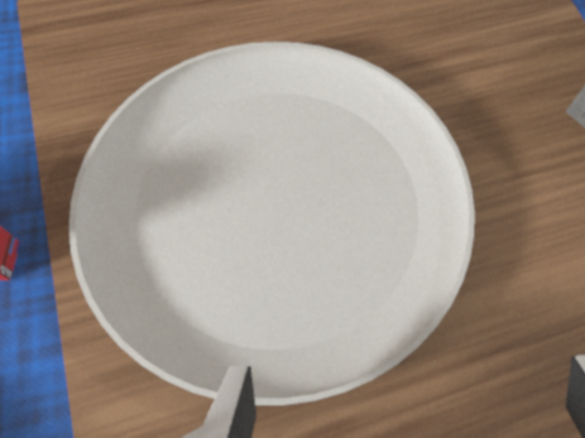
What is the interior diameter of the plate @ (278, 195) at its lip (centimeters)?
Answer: about 15.9 cm
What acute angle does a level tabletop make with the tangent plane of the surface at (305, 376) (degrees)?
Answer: about 25°
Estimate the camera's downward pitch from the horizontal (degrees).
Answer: about 66°
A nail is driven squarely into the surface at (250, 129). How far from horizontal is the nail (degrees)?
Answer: about 90°
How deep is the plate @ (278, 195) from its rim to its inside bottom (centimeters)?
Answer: about 1.2 cm
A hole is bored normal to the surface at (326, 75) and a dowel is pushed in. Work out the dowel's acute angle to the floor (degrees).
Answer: about 65°
